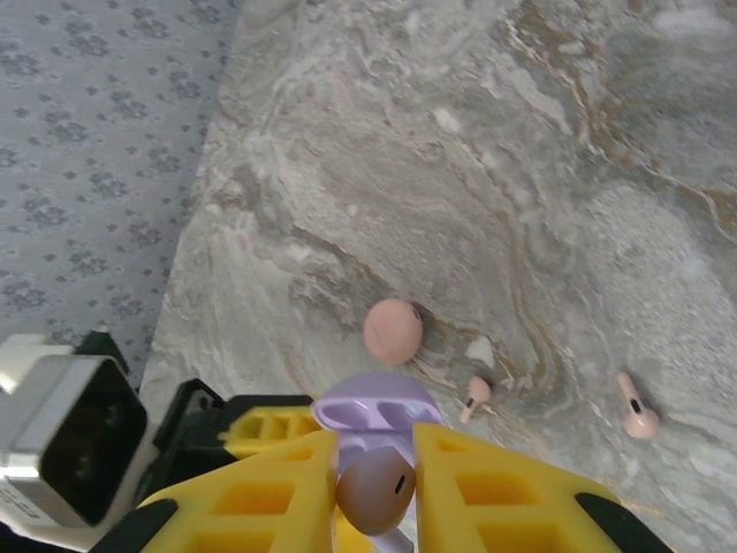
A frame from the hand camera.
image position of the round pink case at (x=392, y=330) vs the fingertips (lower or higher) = higher
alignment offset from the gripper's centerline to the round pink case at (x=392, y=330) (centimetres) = 2 to the right and 10 down
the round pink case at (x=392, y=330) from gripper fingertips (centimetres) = 24
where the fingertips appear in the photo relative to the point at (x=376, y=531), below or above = above
